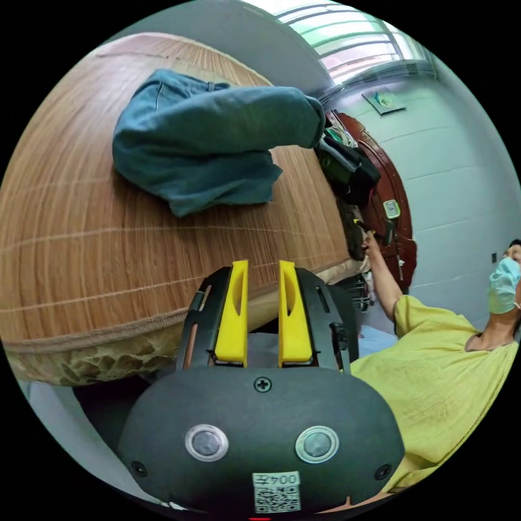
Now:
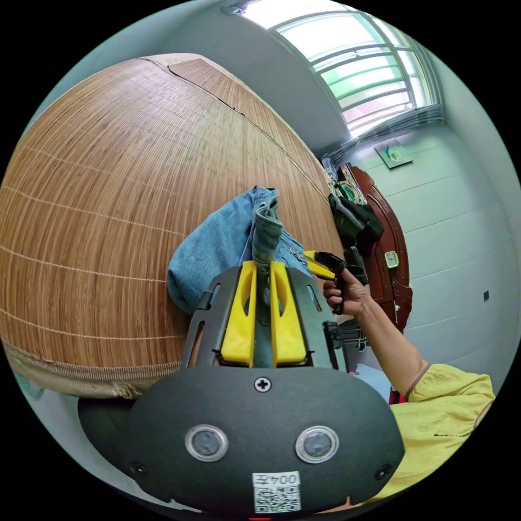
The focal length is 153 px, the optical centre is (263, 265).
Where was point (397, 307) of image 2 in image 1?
[401, 262]
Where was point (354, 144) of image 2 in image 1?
[338, 90]
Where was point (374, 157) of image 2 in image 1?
[363, 103]
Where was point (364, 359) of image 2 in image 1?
[369, 319]
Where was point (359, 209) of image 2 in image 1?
[348, 150]
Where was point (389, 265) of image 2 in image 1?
[389, 215]
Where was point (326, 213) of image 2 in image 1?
[307, 152]
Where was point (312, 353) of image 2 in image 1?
on the gripper
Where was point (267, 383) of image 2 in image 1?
on the gripper
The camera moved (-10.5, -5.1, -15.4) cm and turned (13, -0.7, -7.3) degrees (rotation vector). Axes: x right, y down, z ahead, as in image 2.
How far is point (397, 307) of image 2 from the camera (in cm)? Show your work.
In image 1: (401, 262)
Lens distortion: too large to triangulate
Depth ≈ 118.6 cm
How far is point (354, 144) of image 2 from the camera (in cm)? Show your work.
In image 1: (338, 90)
Lens distortion: too large to triangulate
Depth ≈ 157.4 cm
